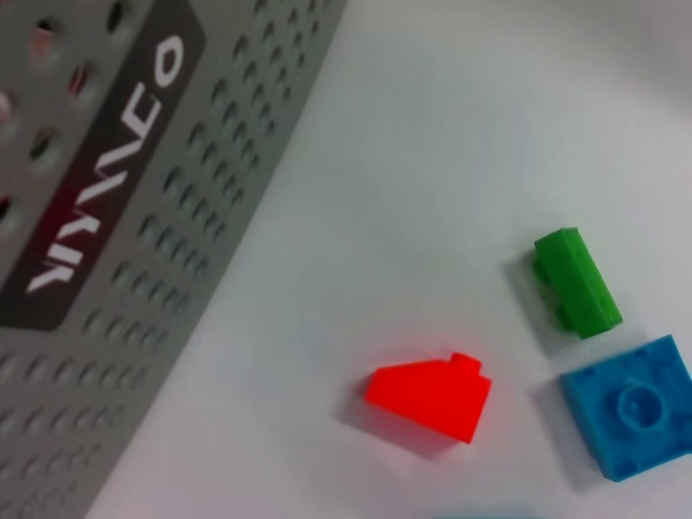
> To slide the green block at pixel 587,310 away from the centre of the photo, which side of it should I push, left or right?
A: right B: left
B
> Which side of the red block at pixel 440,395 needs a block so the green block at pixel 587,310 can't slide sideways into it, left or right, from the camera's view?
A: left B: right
B
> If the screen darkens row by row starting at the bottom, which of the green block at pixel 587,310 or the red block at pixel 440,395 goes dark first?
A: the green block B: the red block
B
